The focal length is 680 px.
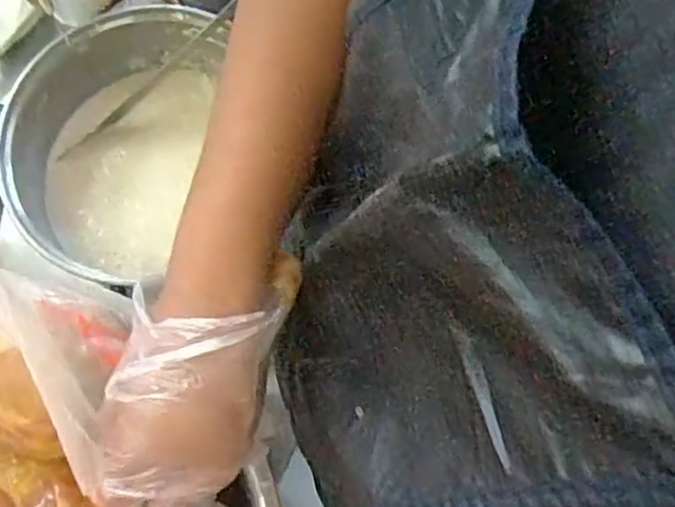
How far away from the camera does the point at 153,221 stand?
1.892 feet

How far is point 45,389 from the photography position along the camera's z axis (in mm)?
377

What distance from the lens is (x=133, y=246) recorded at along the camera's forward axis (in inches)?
22.39

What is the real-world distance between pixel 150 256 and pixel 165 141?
104 mm

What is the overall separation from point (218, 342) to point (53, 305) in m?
0.157

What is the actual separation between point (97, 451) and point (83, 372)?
0.053 metres

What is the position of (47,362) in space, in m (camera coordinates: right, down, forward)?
(-0.171, 0.064, 0.387)

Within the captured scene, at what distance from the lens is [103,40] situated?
1.775 ft

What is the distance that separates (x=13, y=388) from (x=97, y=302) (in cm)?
7.6

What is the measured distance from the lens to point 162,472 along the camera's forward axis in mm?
327

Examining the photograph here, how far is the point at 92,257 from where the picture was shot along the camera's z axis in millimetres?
554

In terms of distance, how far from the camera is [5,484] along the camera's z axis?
1.559ft

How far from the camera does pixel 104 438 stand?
0.372 meters

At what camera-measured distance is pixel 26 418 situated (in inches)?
16.86

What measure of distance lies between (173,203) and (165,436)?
299mm

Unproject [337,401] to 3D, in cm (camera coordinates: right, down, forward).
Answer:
(-0.1, 6.5, 30.8)

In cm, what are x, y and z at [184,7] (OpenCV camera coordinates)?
(-13.0, -20.7, 54.9)
